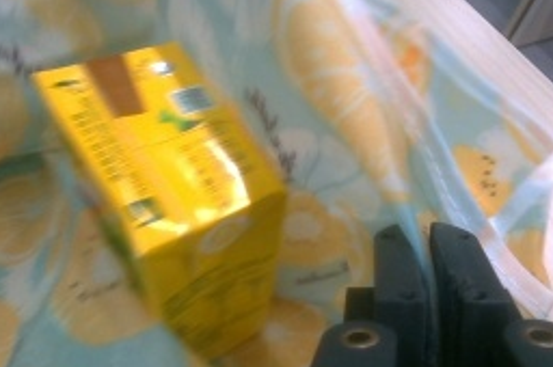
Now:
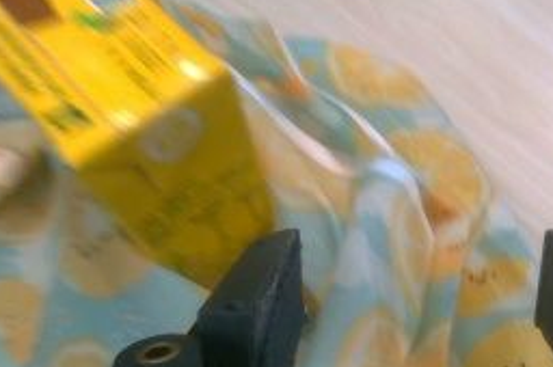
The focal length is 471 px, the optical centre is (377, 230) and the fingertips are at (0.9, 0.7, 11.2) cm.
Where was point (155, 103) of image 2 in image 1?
[220, 206]
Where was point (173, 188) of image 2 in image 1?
[203, 272]
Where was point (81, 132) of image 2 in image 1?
[149, 221]
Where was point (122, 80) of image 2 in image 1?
[194, 179]
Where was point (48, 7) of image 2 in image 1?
[136, 93]
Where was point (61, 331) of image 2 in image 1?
out of view
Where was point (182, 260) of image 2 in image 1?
[182, 328]
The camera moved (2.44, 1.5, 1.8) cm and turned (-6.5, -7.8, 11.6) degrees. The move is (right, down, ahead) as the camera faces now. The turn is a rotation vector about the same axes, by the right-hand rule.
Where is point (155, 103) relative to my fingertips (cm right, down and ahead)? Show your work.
Same point in image 1: (220, 206)
Lens distortion: small
With the camera's turn undone = (220, 206) rotated by (6.5, 7.8, -11.6) degrees = (280, 179)
Shift in x = 280 - 155 = 125 px
Pixels from centre = 280 - 377 = -97 px
Depth = (focal length · move right - pixels from centre · move ahead) / shift = (471 · 2.44 - (-97) · 1.8) / 125 = (1149.24 - (-174.6)) / 125 = 1323.84 / 125 = 10.6 cm
Right of the camera = (x - centre x) · depth / focal length = (155 - 377) · 10.6 / 471 = -5.0 cm
Down from the camera = (y - centre y) · depth / focal length = (103 - 230) · 10.6 / 471 = -2.9 cm
Offset = (right, down, depth) - fingertips = (-5.0, -2.9, 10.6) - (0.9, 0.7, 11.2) = (-5.9, -3.6, -0.6) cm
Between the fingers? no
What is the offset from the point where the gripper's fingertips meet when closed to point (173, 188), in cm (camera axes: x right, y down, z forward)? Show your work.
Same point in image 1: (203, 272)
Lens distortion: small
With the camera's turn undone = (203, 272) rotated by (6.5, 7.8, -11.6) degrees = (279, 244)
Shift in x = 279 - 173 = 106 px
Pixels from centre = 279 - 377 = -98 px
Depth = (focal length · move right - pixels from centre · move ahead) / shift = (471 · 2.44 - (-98) · 1.8) / 106 = (1149.24 - (-176.4)) / 106 = 1325.64 / 106 = 12.5 cm
Right of the camera = (x - centre x) · depth / focal length = (173 - 377) · 12.5 / 471 = -5.4 cm
Down from the camera = (y - centre y) · depth / focal length = (188 - 230) · 12.5 / 471 = -1.1 cm
Offset = (right, down, depth) - fingertips = (-5.4, -1.1, 12.5) - (0.9, 0.7, 11.2) = (-6.3, -1.8, 1.3) cm
Between the fingers? no
